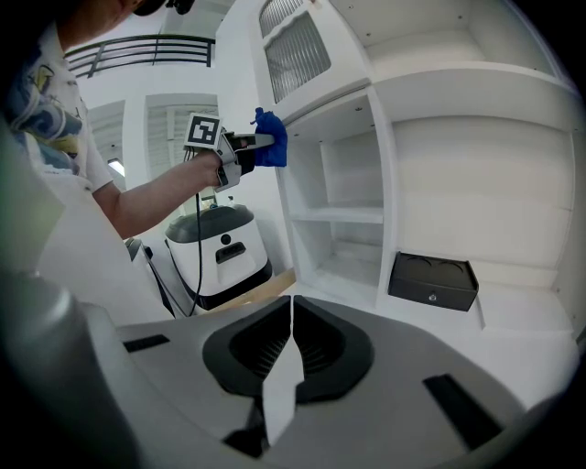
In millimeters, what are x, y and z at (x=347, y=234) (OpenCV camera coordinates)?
(220, 10, 553)

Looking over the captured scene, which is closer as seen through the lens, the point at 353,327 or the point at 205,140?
the point at 353,327

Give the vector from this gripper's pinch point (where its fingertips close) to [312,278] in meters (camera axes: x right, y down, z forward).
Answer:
(0.074, 0.115, 0.382)

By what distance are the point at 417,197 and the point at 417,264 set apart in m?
0.200

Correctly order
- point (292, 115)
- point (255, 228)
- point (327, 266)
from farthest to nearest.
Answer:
point (255, 228) > point (327, 266) > point (292, 115)

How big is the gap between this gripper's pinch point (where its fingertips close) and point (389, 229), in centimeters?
22.9

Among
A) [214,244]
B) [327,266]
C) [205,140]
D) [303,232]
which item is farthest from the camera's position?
[214,244]

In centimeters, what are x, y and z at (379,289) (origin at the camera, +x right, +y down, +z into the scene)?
(19.8, 13.5, 28.0)

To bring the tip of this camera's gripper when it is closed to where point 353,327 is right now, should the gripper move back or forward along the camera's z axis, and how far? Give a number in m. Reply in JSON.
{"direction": "back", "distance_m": 0.045}

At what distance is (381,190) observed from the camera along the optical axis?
411mm

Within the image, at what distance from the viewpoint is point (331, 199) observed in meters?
0.547

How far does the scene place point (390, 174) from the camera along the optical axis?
0.656 ft

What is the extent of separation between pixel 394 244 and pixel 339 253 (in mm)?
308

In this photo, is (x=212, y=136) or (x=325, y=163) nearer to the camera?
(x=212, y=136)

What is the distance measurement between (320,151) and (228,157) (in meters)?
0.382

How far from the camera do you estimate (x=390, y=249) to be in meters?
0.246

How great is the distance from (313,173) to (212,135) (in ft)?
1.130

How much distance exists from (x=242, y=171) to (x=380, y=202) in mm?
435

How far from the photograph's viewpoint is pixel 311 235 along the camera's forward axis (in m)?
0.494

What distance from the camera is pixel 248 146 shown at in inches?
10.22

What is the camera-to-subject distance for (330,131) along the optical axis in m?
0.347

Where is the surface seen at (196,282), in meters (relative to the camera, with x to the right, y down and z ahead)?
(-0.477, 0.248, 0.572)

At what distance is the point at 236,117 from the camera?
2.900 ft

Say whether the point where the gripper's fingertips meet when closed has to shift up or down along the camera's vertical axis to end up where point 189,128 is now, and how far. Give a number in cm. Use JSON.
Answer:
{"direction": "up", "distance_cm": 24.0}

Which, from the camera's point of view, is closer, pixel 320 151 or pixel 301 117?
pixel 301 117

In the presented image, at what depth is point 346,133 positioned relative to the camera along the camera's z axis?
0.368 m

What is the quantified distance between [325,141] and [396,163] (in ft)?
0.858
